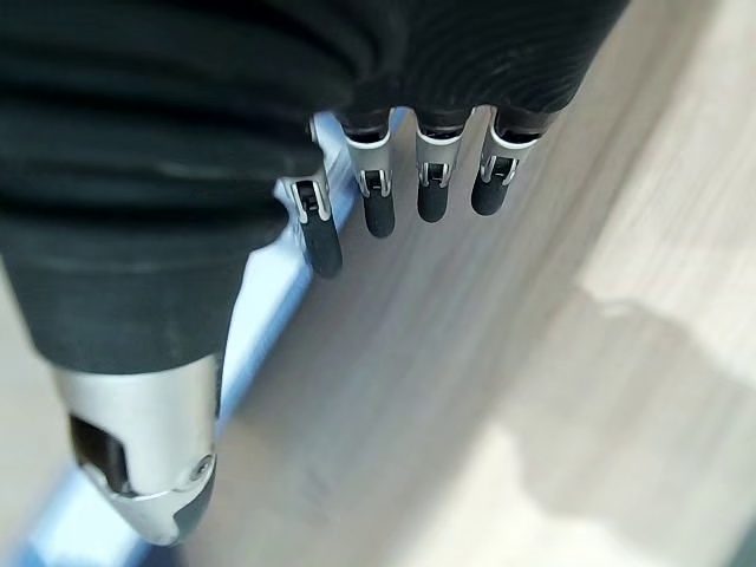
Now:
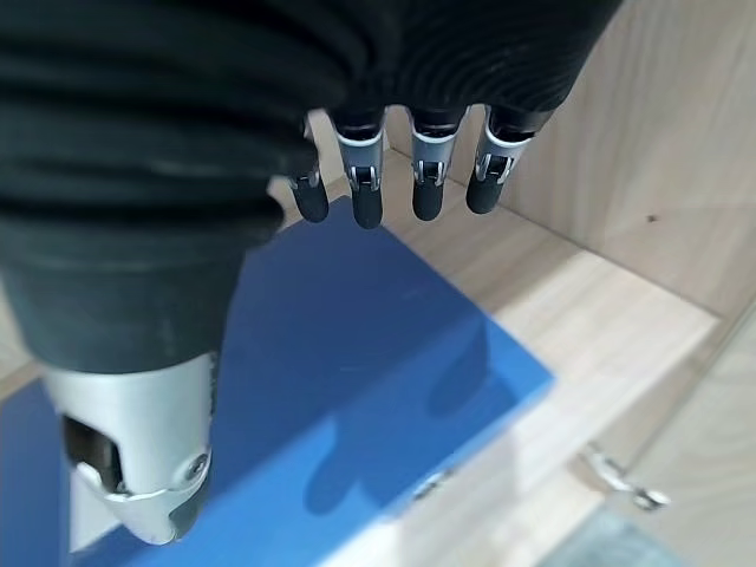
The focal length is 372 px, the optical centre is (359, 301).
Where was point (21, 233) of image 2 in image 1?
on the gripper
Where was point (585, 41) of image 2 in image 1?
on the gripper
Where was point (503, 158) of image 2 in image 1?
on the gripper
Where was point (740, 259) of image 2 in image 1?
out of view
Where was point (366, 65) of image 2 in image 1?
on the gripper
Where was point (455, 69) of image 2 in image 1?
on the gripper
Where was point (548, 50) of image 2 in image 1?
on the gripper
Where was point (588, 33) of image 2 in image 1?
on the gripper
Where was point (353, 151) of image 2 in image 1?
on the gripper
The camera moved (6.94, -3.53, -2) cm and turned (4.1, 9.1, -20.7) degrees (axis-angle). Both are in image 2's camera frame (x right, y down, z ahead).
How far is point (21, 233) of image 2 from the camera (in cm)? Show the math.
In image 1: it moves with the camera, so can't triangulate
Estimated depth ≈ 4.5 cm
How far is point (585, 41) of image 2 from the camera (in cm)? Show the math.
In image 1: it moves with the camera, so can't triangulate
Estimated depth ≈ 6.6 cm
